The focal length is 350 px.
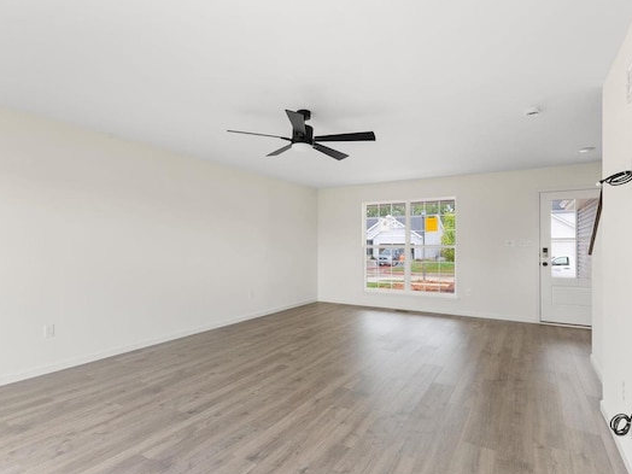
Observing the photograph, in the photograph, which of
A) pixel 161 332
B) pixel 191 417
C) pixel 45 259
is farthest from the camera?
pixel 161 332

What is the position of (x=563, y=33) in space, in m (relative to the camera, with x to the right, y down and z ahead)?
(1.50, -1.23, 2.14)

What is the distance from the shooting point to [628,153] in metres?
2.01

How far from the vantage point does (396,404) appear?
9.11ft

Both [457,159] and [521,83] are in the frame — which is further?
[457,159]

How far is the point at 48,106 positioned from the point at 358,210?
5308mm

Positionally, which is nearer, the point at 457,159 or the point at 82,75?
the point at 82,75

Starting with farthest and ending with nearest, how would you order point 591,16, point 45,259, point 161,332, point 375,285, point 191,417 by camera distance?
point 375,285 → point 161,332 → point 45,259 → point 191,417 → point 591,16

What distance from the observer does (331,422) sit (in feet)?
8.19

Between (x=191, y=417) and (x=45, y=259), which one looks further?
(x=45, y=259)

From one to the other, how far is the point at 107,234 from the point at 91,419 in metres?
2.14

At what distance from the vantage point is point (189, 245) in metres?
4.98

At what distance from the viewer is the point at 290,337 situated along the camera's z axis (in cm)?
482

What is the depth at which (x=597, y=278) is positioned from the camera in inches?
131

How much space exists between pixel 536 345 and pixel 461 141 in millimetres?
2742

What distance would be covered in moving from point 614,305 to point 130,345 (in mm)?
4691

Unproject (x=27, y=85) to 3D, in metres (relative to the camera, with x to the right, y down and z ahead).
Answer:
(-2.32, -1.22, 2.83)

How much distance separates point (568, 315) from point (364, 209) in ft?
12.9

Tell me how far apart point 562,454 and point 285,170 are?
4904 millimetres

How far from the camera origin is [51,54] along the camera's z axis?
238 cm

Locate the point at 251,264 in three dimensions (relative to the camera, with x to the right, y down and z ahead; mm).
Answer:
(-1115, 484, 6031)

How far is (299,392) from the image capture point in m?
3.01

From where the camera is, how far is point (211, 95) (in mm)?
3009
